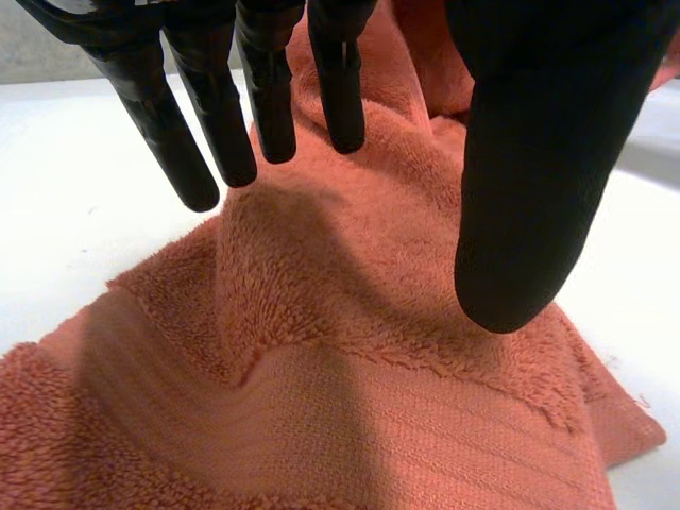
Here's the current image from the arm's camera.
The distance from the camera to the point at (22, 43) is 23 in.
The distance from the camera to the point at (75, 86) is 23 in.
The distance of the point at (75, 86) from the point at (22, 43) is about 4 in.
